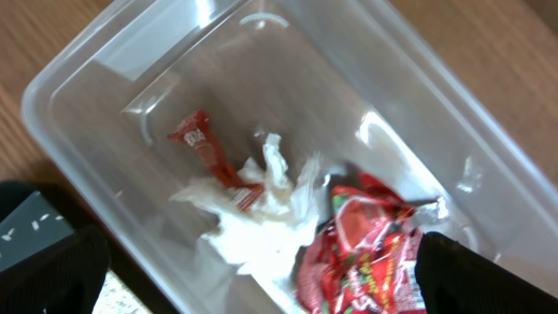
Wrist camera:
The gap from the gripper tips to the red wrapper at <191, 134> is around 19 cm.
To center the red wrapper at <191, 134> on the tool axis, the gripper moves 6 cm left and 6 cm down.
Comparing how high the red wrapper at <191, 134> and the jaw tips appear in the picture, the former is higher.
